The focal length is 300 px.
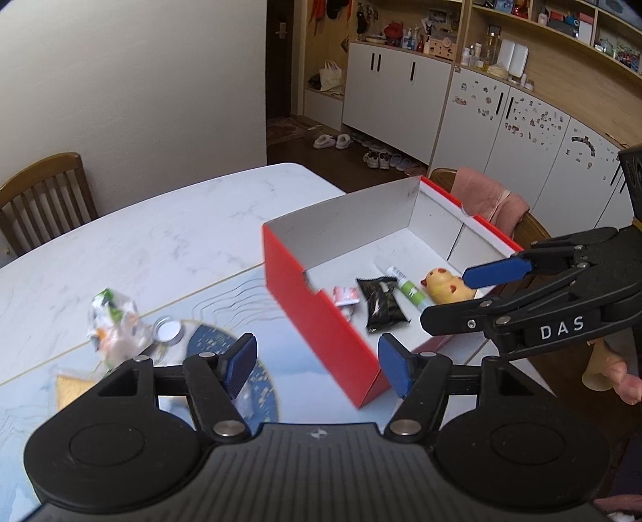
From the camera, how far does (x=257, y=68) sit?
107.8 cm

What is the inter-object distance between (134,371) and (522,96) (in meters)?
1.926

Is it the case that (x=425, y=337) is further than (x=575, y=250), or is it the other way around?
(x=425, y=337)

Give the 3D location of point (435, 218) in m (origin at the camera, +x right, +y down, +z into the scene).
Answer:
(0.187, -0.079, 0.451)

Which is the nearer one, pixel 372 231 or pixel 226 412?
pixel 226 412

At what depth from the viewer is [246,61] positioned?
1029mm

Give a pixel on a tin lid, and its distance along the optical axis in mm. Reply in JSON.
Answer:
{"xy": [168, 330], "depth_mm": 338}

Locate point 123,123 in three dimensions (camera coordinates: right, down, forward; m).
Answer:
(-0.745, -0.556, 0.876)

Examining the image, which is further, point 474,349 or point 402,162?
point 402,162

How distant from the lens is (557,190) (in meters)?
1.268

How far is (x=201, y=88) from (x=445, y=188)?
39.40 inches

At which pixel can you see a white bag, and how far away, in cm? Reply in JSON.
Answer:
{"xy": [114, 321], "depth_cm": 27.6}

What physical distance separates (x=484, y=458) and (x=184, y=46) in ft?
4.260

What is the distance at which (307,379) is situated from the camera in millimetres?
318

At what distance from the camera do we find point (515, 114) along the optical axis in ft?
4.228

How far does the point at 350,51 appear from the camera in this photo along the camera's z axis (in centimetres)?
201.8

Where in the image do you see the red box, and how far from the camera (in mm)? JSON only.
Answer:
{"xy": [321, 329], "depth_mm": 296}

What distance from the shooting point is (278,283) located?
1.167 ft

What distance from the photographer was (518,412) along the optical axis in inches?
2.14

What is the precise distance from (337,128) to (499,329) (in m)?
2.822

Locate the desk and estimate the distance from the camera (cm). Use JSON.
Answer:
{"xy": [160, 241], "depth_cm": 45.9}
